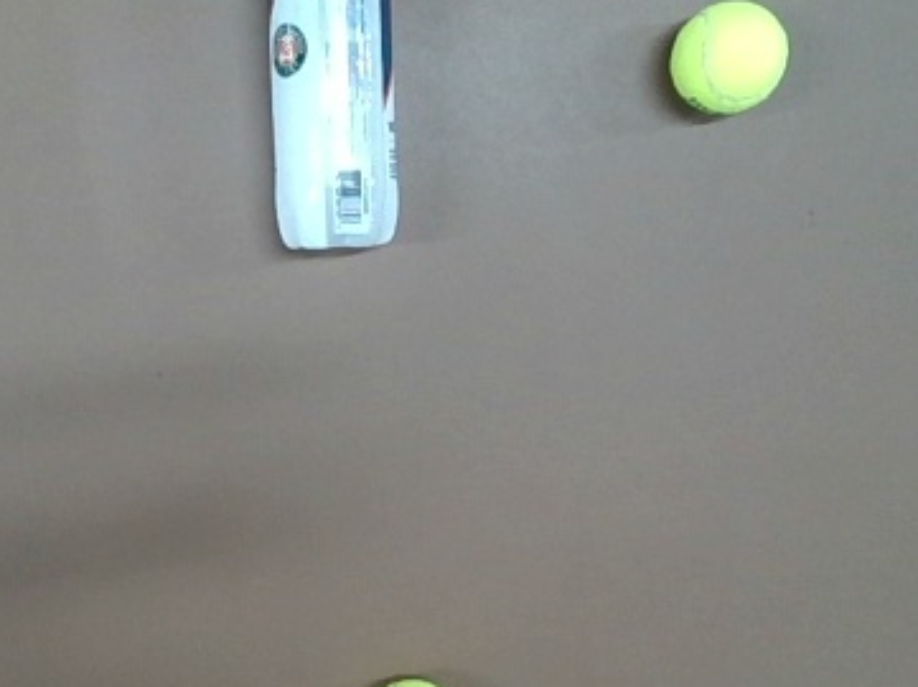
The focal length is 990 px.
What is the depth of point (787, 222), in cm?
65.4
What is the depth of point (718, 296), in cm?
66.4
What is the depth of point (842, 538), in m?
0.701
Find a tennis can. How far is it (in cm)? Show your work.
Location: (334, 64)
Endpoints: (271, 61), (393, 57)
Size in the image = √((393 - 271)² + (61 - 57)²) = 122 px
Real size ≈ 7.1 cm
Distance = focal length × real size / size in the image = 990 × 7.1 / 122 = 57.6 cm
